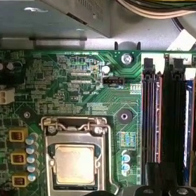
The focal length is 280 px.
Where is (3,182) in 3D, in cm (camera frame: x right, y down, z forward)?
(-7.5, 6.8, 23.6)

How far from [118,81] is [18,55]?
79 millimetres

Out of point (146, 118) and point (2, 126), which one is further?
point (2, 126)

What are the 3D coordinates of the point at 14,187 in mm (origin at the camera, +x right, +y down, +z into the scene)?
(-67, 72, 235)

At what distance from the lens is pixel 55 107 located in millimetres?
219

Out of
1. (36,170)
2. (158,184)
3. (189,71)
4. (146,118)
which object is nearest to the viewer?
(158,184)

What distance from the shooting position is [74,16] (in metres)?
0.10

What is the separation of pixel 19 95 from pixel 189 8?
14.2 cm

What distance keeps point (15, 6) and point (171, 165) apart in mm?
114

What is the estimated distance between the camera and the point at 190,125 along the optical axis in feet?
0.59

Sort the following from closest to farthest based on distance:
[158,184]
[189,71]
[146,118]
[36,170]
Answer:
[158,184] < [189,71] < [146,118] < [36,170]

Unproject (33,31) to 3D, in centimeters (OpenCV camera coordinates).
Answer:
(-3.7, -3.9, 16.9)

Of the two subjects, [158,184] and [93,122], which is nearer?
[158,184]

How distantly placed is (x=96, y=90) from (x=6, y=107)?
0.07 meters

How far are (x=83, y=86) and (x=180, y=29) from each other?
0.08 m

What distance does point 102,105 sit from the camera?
21.3cm

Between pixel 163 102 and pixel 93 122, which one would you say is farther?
pixel 93 122

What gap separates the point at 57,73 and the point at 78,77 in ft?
0.05

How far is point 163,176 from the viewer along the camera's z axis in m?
0.14

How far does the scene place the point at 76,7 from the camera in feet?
0.34

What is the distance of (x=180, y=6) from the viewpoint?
192mm

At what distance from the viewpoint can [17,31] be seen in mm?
167

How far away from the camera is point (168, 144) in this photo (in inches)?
7.48
